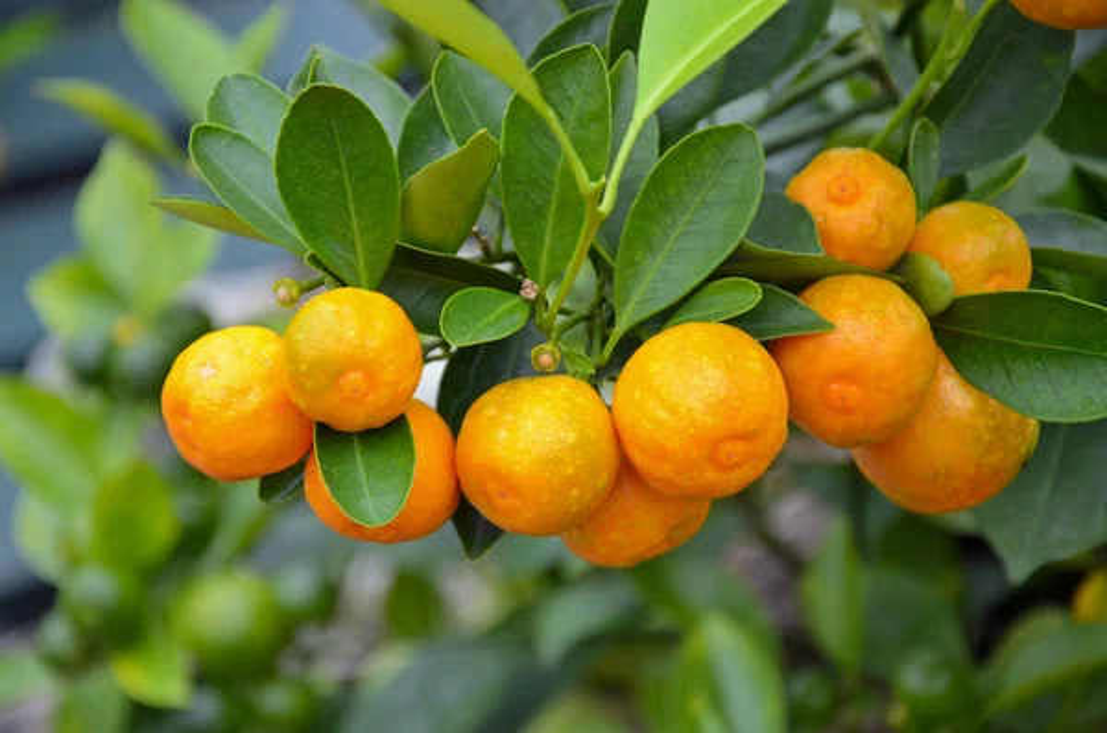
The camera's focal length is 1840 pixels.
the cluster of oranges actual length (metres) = 0.175
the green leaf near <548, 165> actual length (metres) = 0.050
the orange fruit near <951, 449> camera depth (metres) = 0.396
